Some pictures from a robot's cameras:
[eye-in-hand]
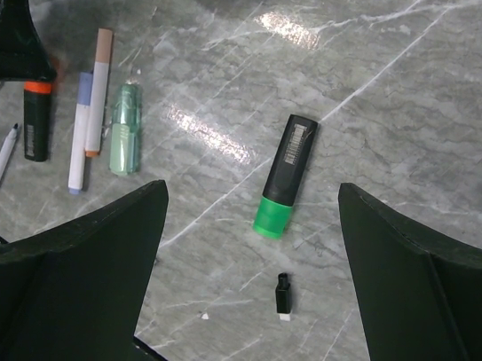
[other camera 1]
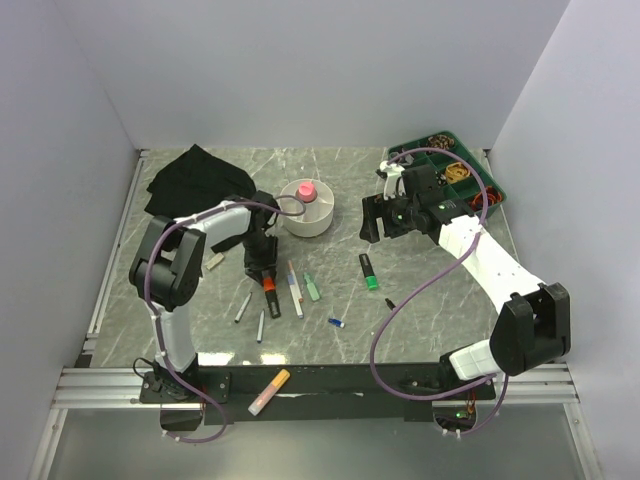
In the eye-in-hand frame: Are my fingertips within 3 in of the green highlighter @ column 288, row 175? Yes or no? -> no
